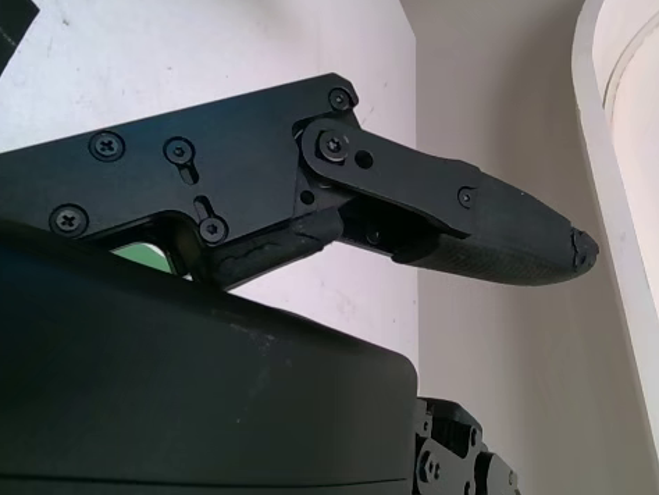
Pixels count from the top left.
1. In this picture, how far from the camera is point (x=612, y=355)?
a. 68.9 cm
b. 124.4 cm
a
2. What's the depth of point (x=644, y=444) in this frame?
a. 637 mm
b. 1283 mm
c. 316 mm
a
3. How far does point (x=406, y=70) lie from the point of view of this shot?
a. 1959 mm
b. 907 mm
b
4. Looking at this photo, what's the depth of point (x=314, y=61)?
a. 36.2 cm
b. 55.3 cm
b
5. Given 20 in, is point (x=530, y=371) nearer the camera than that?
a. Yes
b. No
b
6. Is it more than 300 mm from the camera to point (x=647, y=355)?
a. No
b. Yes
b
